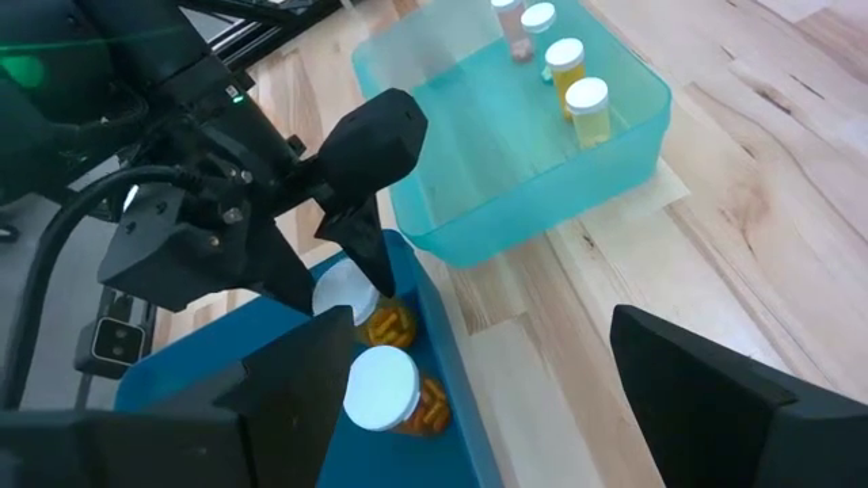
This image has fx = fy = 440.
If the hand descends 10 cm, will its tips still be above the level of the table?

Yes.

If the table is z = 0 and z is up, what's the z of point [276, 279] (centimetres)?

Approx. 10.6 cm.

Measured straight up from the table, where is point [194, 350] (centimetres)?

Approx. 5.3 cm.

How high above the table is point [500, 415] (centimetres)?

Approx. 0.0 cm.

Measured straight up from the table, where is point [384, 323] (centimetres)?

Approx. 3.9 cm.

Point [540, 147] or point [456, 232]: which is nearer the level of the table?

Point [540, 147].

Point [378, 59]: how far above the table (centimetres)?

Approx. 5.0 cm.

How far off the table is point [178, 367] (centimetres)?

Approx. 4.7 cm.

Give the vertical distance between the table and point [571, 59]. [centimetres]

Approx. 6.3 cm.

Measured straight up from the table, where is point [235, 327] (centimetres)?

Approx. 5.5 cm.

